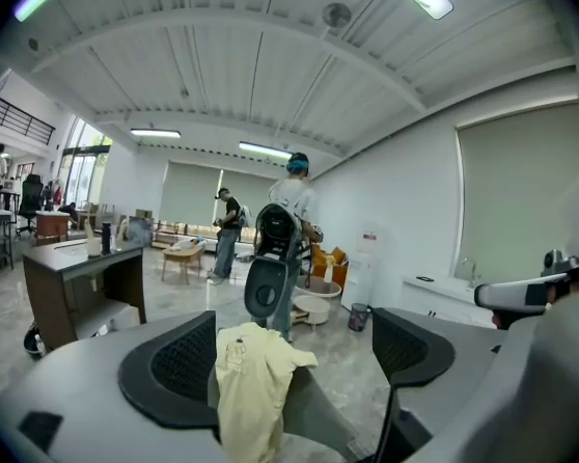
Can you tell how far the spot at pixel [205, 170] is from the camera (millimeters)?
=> Approximately 3814mm
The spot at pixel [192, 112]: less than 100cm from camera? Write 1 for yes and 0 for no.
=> 0
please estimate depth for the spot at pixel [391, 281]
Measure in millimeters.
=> Approximately 1742mm
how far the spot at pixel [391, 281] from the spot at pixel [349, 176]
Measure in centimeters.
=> Approximately 213.3cm
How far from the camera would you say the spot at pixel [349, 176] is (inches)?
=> Approximately 116.3in
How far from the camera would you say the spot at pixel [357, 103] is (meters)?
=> Approximately 1.690m
